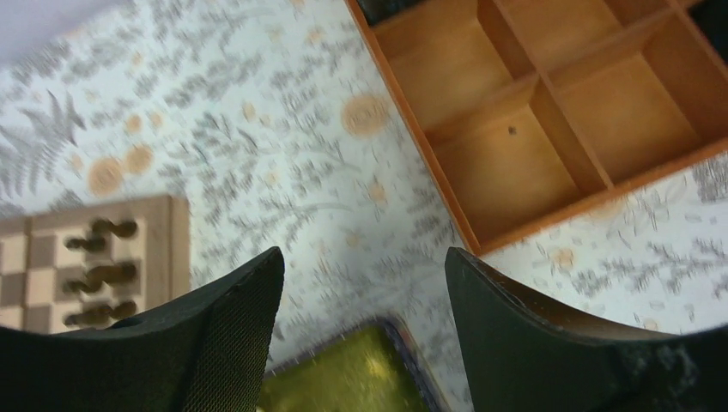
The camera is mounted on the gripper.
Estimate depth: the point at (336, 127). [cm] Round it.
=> 31 cm
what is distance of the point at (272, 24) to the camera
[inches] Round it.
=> 13 in
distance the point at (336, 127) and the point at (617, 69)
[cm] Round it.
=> 21 cm
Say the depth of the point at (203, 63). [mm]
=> 352 mm
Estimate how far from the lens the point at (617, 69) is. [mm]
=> 262 mm
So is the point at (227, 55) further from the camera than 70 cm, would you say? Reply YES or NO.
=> NO
